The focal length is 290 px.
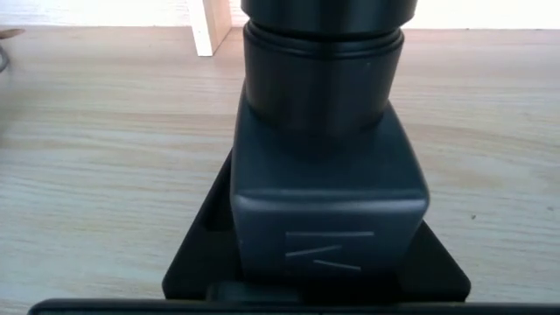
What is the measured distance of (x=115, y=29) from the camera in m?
0.430

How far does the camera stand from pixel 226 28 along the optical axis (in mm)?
384

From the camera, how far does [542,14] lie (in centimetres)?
33.4

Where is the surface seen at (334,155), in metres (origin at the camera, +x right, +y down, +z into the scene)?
(0.013, -0.001, 0.064)

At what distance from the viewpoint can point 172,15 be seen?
410 millimetres

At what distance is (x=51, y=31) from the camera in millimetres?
438

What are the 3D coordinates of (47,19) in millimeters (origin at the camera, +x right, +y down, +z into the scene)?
(-363, -221, 446)

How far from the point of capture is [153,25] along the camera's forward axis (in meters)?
0.429

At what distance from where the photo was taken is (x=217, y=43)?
0.363 metres

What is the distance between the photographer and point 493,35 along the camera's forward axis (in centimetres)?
35.2

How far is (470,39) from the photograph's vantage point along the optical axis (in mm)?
347
